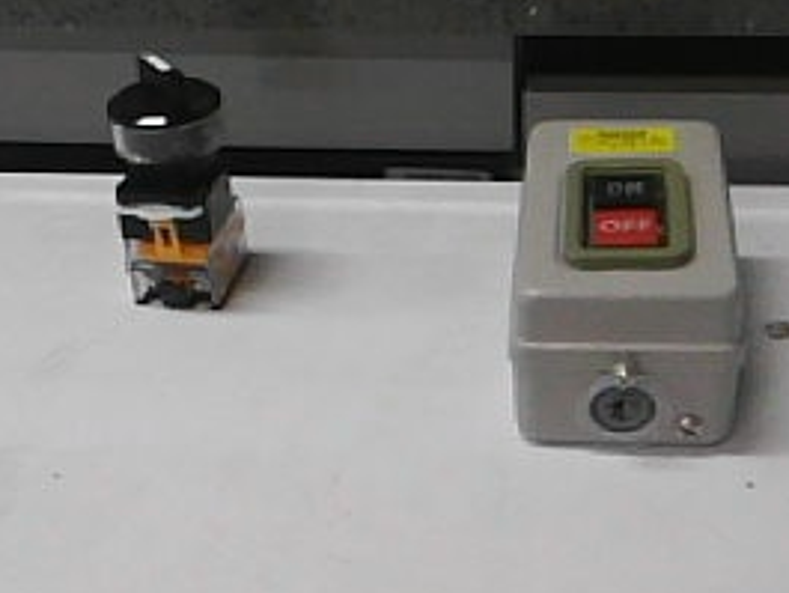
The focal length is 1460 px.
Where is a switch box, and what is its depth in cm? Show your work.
Location: (626, 284)
Endpoints: (513, 283), (739, 283)
Size in pixels = 739 - 513 = 226 px
Real size: about 5.6 cm
Depth = focal length * real size / size in pixels = 1460 * 5.6 / 226 = 36.2 cm
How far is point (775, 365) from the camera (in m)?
0.418
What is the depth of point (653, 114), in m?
0.507
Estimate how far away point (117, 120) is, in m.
0.428
